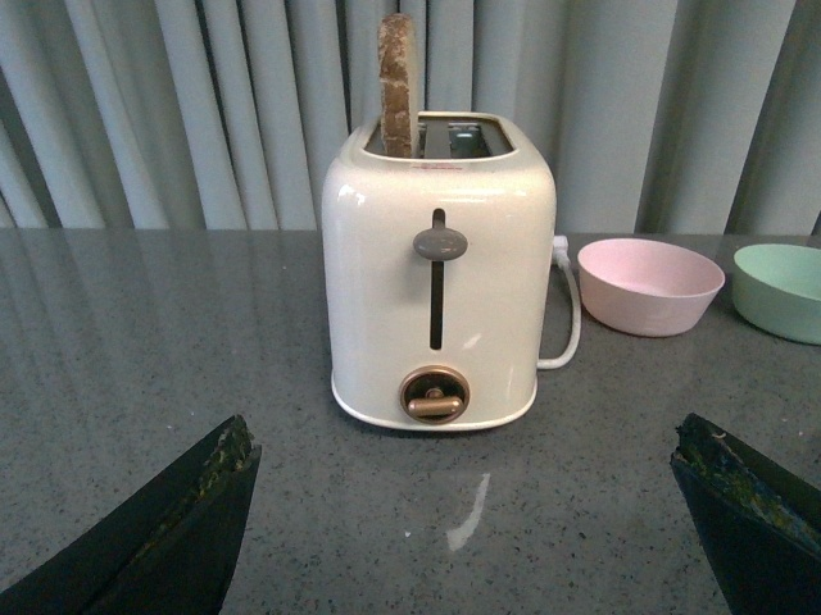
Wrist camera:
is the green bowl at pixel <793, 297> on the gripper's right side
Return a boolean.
True
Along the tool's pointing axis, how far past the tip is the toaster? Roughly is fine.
Looks like 13 cm.
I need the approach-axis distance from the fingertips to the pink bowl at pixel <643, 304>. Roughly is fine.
The pink bowl at pixel <643, 304> is 27 cm ahead.
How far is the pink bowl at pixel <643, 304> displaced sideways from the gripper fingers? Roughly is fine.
Close to 17 cm to the right.
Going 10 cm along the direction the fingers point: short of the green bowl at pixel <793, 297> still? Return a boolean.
True
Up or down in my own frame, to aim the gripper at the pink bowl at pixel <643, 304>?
In gripper coordinates, pointing straight at the pink bowl at pixel <643, 304> requires the gripper to move down.
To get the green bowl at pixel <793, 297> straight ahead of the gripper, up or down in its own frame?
To aim directly at the green bowl at pixel <793, 297>, the end effector must shift, in its own frame, down.
